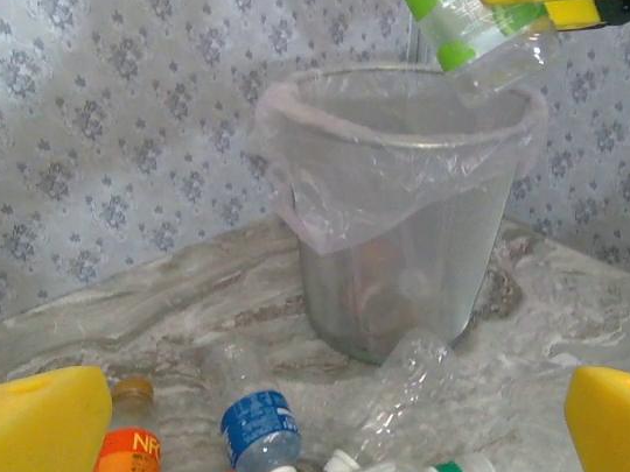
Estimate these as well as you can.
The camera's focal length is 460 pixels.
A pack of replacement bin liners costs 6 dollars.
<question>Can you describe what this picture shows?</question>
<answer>A see-through bin lined with a thin plastic bag stands on a marbled surface with several plastic bottles in front of it, while a yellow gripper holds another bottle near its rim.</answer>
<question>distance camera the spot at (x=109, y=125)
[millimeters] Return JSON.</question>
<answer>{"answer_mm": 580}</answer>
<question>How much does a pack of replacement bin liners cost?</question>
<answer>A pack of replacement bin liners costs 6 dollars.</answer>
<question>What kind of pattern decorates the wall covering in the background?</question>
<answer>Small floral clusters</answer>
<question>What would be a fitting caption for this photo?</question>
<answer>Yellow-fingered grippers at work clearing plastic bottles into a lined bin.</answer>
